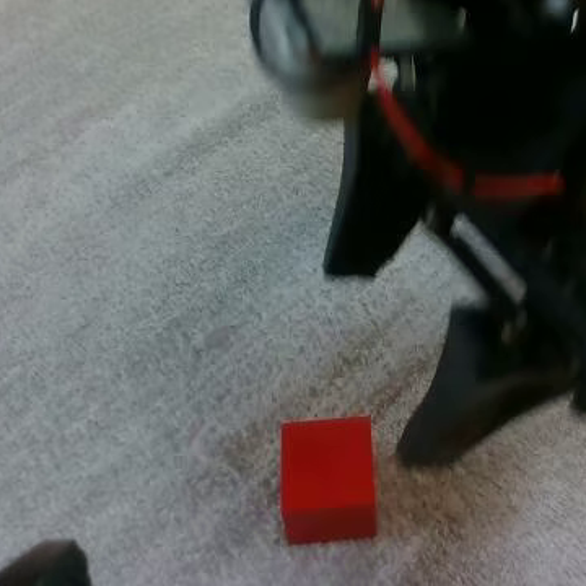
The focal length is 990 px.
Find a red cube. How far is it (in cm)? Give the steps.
Pixel: (326, 454)
Opposite edges: (322, 421), (330, 539)
Size in pixels = sqrt((330 - 322)^2 + (539 - 421)^2) = 118 px
True size ≈ 4.5 cm
Distance from the camera = focal length * true size / size in pixels = 990 * 4.5 / 118 = 37.8 cm
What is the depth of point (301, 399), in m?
0.430
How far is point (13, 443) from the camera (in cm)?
40.1
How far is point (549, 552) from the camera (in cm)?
40.1
